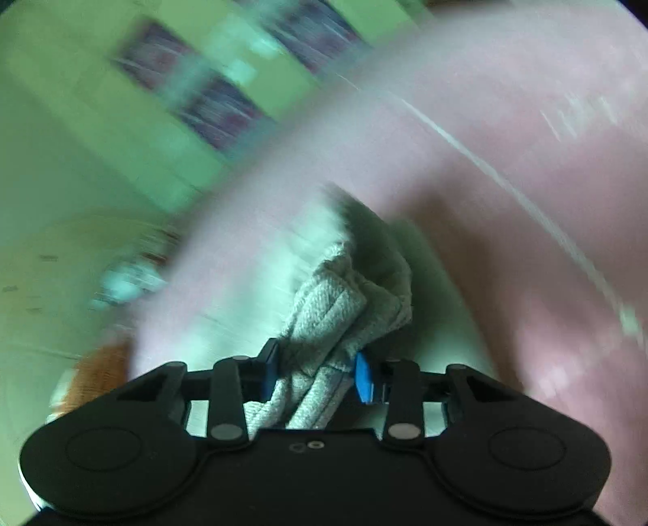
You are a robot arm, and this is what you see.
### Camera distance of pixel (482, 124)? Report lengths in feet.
0.9 feet

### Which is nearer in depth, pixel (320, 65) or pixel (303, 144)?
pixel (303, 144)

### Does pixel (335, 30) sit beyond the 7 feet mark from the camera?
no

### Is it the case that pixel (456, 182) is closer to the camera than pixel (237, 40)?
yes

